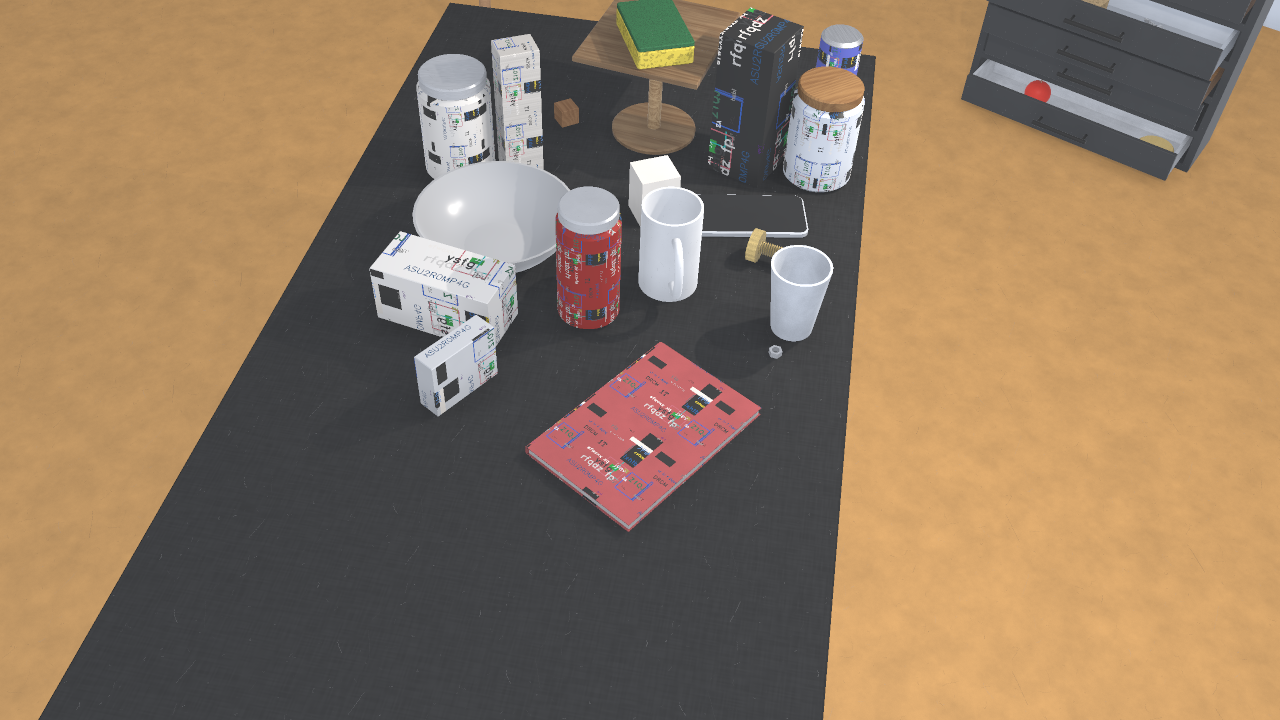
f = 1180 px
Can you measure the cube at pixel (566,112) to the box at pixel (518,99)?
16 cm.
Range to the cube at pixel (566,112)?
154 cm.
distance camera the book at pixel (643,434)
118 cm.
between the box at pixel (518,99) and the surface at (581,12) which is further from camera
The surface at (581,12).
Where along the depth axis is the bowl at pixel (493,211), counting from the camera?
142 cm.
